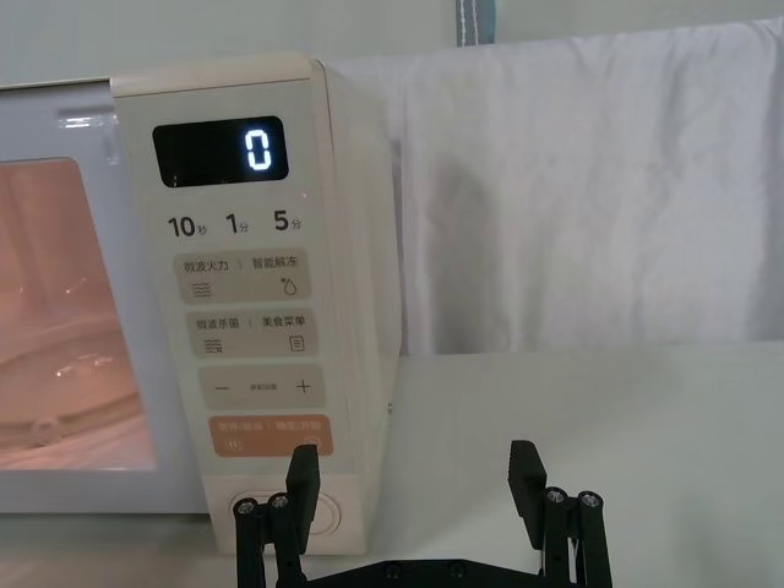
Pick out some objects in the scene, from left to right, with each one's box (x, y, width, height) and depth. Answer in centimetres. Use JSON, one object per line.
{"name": "white microwave oven", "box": [0, 55, 401, 497], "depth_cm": 20.3}
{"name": "white cloth curtain", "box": [333, 20, 451, 335], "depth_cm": 50.9}

